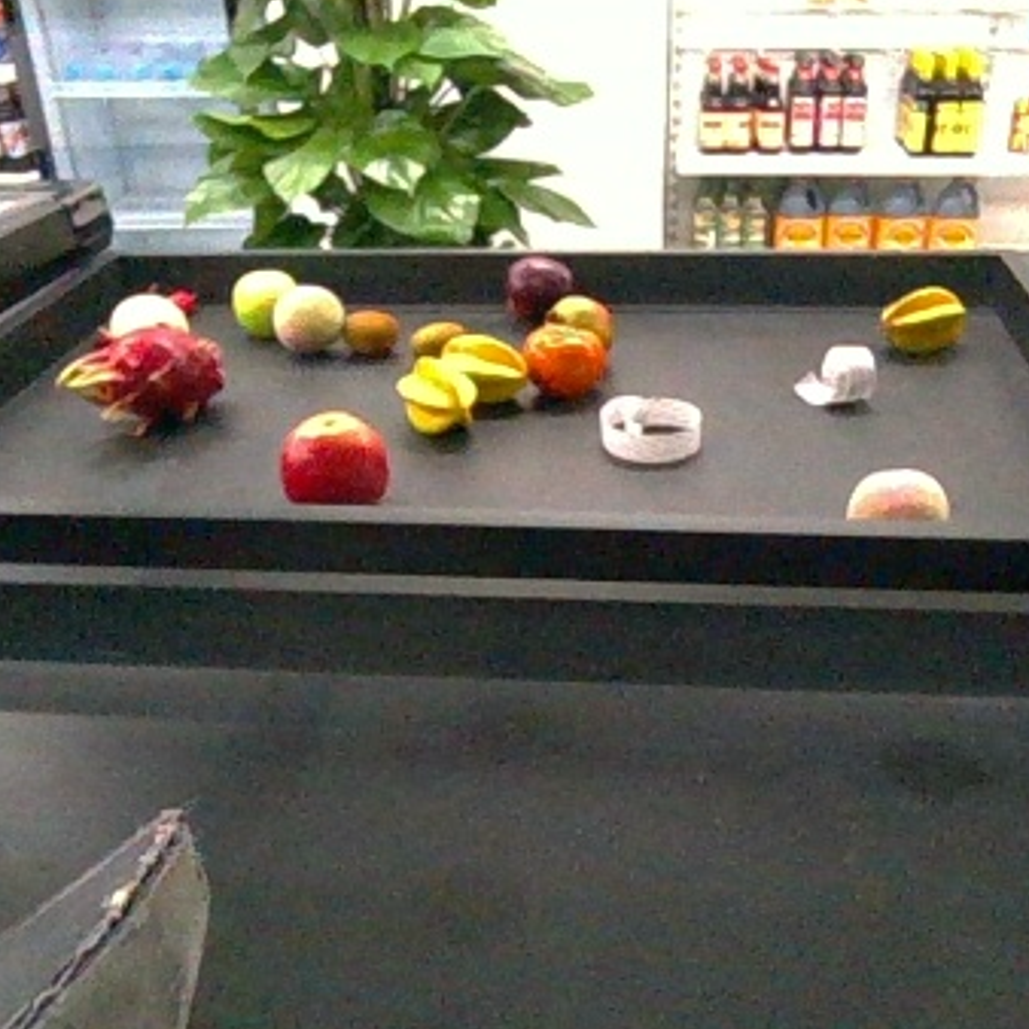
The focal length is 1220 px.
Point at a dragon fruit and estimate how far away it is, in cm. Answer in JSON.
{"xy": [153, 379], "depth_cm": 118.6}
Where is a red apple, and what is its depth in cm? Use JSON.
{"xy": [336, 449], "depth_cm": 104.3}
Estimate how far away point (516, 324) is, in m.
1.472
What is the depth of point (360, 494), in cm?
105.6
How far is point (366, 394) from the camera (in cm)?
127.0
